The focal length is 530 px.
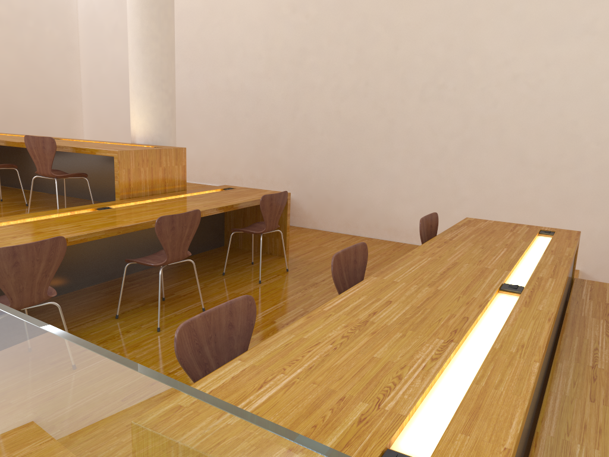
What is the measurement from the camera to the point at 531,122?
16.0 ft

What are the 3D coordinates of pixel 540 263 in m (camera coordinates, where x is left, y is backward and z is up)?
(-1.20, -2.67, -0.18)

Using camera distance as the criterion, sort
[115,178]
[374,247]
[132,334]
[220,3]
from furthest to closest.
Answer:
[220,3] > [374,247] > [115,178] > [132,334]

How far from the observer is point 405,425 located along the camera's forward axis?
4.10 ft

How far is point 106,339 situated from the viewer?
3.02 metres

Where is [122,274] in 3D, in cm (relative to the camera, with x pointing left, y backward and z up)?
(144, -417, -36)

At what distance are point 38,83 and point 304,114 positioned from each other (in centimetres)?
391

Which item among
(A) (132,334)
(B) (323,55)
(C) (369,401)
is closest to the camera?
(C) (369,401)

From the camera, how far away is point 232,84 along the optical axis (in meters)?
6.47

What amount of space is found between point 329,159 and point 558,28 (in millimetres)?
2561

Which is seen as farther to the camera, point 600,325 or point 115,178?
point 115,178

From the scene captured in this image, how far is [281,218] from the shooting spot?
16.0 feet

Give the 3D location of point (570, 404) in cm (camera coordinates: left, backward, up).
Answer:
(-98, -194, -65)

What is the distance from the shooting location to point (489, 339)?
1.76 meters

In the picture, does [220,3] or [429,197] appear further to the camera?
[220,3]

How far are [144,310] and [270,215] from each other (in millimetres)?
1218

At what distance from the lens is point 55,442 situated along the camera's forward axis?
1.31m

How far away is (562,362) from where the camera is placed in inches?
89.8

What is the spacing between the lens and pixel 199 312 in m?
3.48

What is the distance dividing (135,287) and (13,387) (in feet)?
8.46

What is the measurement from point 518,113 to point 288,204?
91.1 inches

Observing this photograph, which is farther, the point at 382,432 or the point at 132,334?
the point at 132,334

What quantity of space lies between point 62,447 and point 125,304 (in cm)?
236
